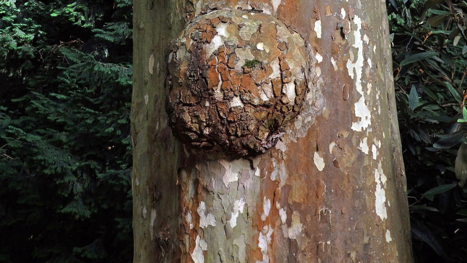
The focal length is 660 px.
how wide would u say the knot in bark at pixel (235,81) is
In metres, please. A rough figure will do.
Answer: 0.4 m
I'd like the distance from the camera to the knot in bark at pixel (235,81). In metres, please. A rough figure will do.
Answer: 1.5 m
